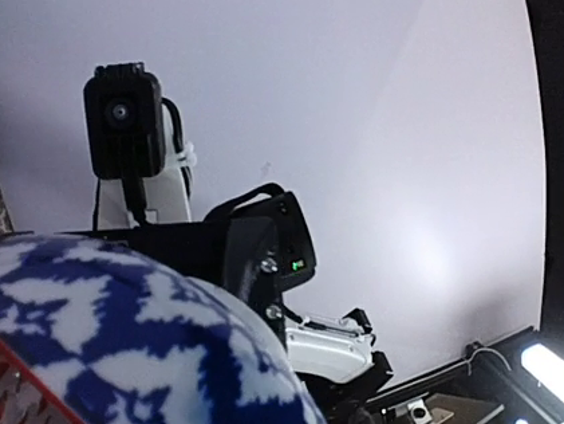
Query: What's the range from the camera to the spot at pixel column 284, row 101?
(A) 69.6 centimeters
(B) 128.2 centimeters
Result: A
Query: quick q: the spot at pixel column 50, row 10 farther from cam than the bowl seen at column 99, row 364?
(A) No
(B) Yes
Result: B
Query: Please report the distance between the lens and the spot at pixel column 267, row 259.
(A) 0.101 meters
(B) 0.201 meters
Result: B
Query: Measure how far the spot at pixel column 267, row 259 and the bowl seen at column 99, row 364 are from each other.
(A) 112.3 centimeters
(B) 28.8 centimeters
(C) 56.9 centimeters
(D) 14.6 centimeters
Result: D
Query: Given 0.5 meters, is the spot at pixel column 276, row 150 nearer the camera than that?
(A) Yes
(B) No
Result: B
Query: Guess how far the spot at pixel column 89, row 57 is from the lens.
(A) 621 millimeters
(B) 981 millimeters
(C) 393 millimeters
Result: A
